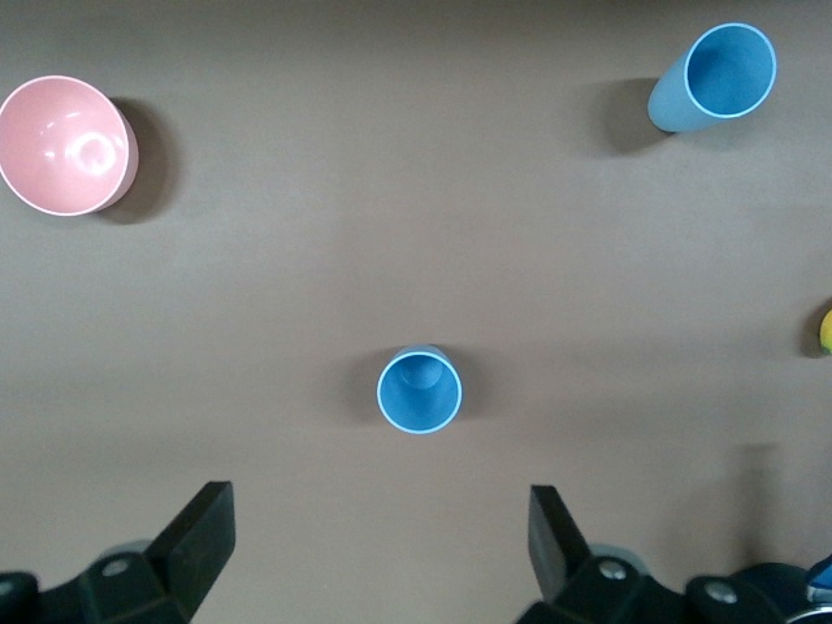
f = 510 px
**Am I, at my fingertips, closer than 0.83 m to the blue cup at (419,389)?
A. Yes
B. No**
A. Yes

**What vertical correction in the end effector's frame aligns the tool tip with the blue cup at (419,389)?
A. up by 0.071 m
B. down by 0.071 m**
B. down by 0.071 m

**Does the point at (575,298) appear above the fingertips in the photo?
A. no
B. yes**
B. yes

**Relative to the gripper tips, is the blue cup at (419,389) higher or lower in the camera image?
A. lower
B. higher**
B. higher

